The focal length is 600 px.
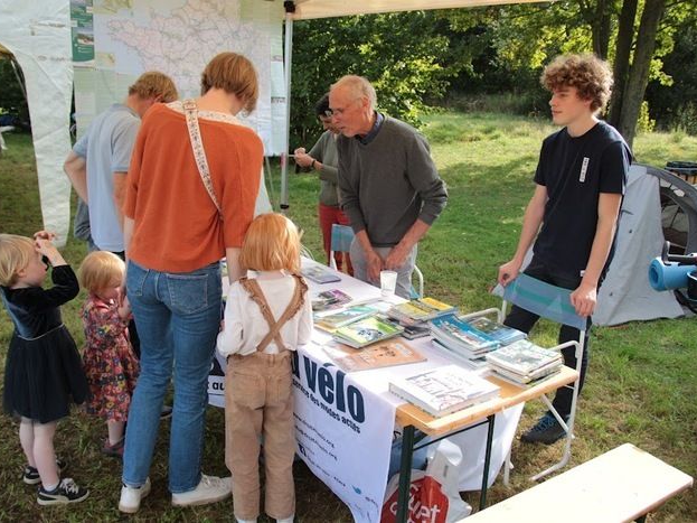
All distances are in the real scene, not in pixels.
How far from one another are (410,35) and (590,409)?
856 centimetres

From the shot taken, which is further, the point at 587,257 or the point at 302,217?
the point at 302,217

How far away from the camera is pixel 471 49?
1227cm

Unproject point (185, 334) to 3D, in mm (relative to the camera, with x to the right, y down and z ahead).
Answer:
(-566, 252, 2063)

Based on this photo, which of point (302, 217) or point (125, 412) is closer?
point (125, 412)

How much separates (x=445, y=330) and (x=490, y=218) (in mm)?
5786

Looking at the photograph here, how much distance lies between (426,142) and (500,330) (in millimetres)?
1071

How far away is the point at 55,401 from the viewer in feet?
7.36

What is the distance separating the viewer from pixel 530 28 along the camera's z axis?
1155 cm

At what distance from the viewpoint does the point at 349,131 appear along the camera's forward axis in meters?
2.78

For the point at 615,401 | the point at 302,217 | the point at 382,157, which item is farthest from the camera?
the point at 302,217

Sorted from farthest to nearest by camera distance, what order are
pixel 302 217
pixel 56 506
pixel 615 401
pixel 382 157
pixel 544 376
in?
pixel 302 217 → pixel 615 401 → pixel 382 157 → pixel 56 506 → pixel 544 376

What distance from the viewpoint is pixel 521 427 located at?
10.1 feet

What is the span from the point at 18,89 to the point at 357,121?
48.2 ft

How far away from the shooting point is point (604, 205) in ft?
7.90

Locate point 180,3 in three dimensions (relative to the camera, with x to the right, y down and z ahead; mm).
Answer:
(-1092, -1674, 3876)

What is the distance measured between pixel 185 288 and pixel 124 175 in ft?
3.23

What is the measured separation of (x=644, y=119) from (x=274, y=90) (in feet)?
51.6

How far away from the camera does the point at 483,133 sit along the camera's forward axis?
15.8m

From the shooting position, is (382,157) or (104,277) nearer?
(104,277)

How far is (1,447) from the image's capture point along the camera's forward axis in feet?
9.03

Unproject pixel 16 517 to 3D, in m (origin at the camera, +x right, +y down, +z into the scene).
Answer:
(-1.30, 1.00, 2.32)

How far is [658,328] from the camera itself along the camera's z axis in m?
4.48
